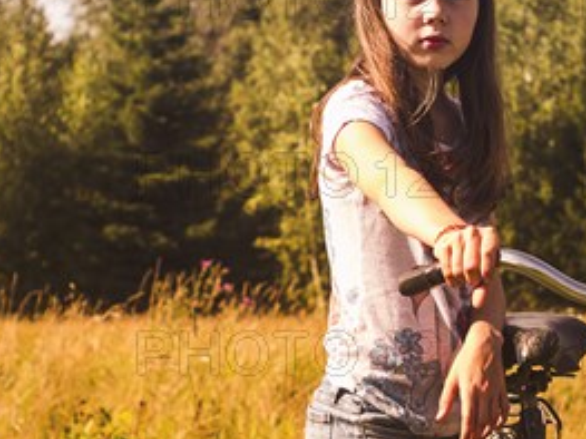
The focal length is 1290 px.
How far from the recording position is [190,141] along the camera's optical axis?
28.6 metres

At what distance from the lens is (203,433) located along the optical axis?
596 centimetres

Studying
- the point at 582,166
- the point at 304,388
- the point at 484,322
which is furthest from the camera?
the point at 582,166

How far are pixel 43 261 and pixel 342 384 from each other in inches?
1090

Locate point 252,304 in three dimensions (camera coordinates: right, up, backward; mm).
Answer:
(-262, -557, -8508)

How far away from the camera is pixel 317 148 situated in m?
2.36

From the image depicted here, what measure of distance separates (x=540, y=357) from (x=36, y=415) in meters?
4.32

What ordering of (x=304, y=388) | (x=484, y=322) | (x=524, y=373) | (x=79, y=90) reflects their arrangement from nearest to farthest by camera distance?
(x=484, y=322)
(x=524, y=373)
(x=304, y=388)
(x=79, y=90)

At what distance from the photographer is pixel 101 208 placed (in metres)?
28.7

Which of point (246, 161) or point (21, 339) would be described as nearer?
point (21, 339)

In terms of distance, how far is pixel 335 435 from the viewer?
2244 mm

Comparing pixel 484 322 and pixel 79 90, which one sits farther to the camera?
pixel 79 90

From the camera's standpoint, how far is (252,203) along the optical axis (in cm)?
2853

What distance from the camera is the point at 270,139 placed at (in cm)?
3160

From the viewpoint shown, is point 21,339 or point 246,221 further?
point 246,221

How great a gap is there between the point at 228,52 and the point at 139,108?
49.1 feet

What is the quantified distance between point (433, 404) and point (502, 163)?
505 millimetres

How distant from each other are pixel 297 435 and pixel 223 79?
106 feet

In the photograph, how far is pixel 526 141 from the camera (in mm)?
28234

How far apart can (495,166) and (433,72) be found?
22 centimetres

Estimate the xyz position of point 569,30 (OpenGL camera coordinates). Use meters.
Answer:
(6.94, 4.76, -32.21)

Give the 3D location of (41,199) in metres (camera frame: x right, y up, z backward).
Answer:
(-5.69, 0.45, -29.53)

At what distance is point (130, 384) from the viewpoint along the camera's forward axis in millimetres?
6811
